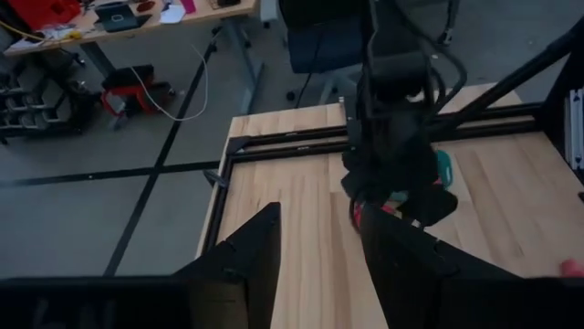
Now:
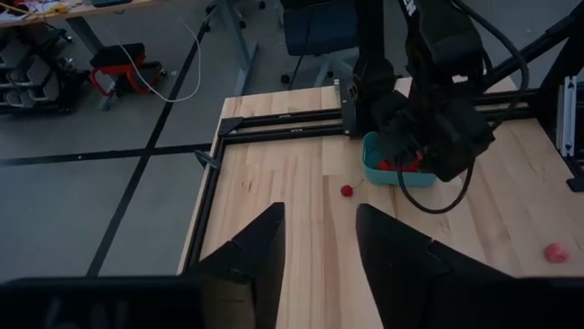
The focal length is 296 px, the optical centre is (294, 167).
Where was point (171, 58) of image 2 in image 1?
[179, 78]
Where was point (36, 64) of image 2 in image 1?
[51, 87]
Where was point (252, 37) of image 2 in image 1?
[257, 57]
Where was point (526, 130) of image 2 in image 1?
[533, 143]
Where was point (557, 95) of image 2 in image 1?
[564, 108]
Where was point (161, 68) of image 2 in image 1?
[169, 88]
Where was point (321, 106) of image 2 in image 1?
[327, 123]
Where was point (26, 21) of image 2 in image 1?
[43, 47]
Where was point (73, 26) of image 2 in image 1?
[86, 50]
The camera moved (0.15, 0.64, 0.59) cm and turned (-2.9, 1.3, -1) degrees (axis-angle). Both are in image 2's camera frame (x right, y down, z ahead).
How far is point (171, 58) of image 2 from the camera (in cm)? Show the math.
In image 1: (179, 78)
Lens distortion: small
With the camera's turn undone = (179, 78) rotated by (2.9, -1.3, 1) degrees = (171, 58)
Parallax in x = 171 - 171 = 0 px, too small to triangulate
Depth by eye ≈ 293.1 cm
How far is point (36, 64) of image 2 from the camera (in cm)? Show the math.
In image 1: (51, 87)
Lens distortion: small
With the camera's turn undone = (51, 87) rotated by (2.9, -1.3, 1) degrees = (37, 64)
Parallax in x = 37 - 36 = 1 px, too small to triangulate
Depth by eye ≈ 242.2 cm
